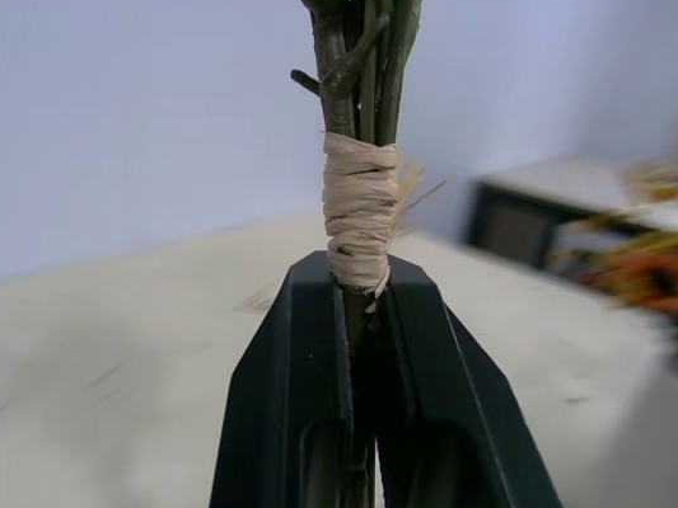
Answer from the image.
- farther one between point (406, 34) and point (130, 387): Point (130, 387).
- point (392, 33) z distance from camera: 7 cm.
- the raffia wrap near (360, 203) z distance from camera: 8 cm.
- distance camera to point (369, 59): 7 cm.
